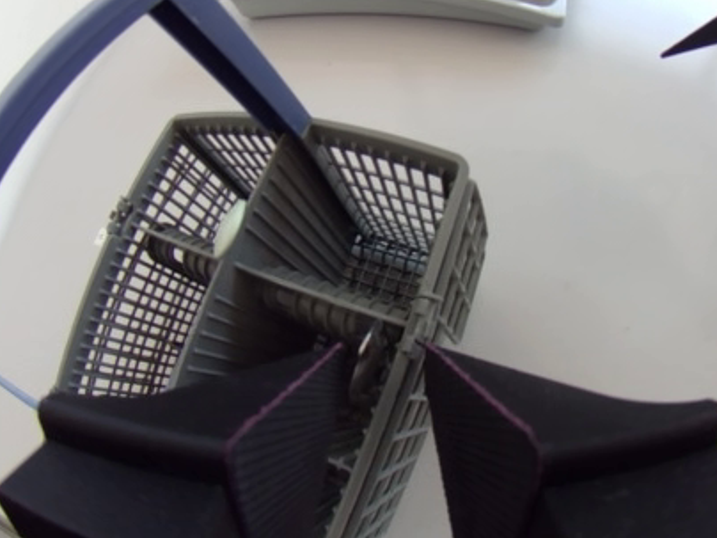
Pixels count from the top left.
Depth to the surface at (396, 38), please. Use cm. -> 31.4 cm
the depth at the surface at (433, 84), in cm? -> 28.8 cm
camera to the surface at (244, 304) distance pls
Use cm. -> 15.8 cm
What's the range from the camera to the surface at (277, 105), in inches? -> 5.3 in
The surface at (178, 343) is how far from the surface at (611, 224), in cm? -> 27.7 cm
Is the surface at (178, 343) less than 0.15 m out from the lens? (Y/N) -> N
